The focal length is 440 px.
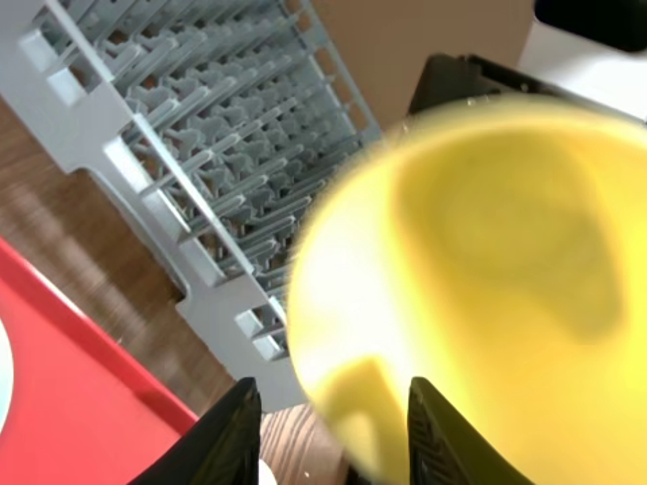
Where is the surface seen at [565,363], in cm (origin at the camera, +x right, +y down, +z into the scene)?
(6.3, 3.2, 11.1)

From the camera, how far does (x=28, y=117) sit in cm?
36.7

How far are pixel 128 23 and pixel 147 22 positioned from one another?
0.83 inches

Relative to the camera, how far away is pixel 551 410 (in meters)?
0.109

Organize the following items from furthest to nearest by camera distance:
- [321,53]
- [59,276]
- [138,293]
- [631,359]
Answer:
[321,53] > [138,293] > [59,276] > [631,359]

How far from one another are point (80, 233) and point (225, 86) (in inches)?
10.26

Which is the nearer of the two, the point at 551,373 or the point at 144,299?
the point at 551,373

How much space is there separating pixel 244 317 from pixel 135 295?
100 mm

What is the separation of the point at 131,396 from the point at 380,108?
0.615 metres

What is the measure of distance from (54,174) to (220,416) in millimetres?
383

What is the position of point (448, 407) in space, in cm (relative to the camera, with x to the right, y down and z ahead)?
(2.2, 2.9, 7.6)

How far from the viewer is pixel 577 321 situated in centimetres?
11.2

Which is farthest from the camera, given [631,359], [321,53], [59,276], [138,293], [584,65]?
[321,53]

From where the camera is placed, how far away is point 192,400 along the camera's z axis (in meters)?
0.410

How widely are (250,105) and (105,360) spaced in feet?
1.232

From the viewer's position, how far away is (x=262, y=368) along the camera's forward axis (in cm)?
44.2

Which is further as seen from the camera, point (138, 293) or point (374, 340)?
point (138, 293)

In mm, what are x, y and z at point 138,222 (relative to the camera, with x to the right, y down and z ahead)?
(-168, -18, 403)

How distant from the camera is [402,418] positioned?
10.7 centimetres

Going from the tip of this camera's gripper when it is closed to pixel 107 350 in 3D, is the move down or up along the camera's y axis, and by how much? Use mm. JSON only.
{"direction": "down", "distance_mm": 53}

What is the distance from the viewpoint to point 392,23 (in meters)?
0.711

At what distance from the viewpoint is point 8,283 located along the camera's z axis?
0.322m

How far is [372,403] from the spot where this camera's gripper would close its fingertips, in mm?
15

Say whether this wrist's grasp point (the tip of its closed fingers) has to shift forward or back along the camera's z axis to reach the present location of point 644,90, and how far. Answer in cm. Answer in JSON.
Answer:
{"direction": "forward", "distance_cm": 4.6}

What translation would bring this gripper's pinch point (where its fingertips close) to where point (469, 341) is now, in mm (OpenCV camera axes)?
(38, -7, 24)

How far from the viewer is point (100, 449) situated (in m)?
0.334

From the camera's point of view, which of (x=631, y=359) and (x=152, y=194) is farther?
(x=152, y=194)
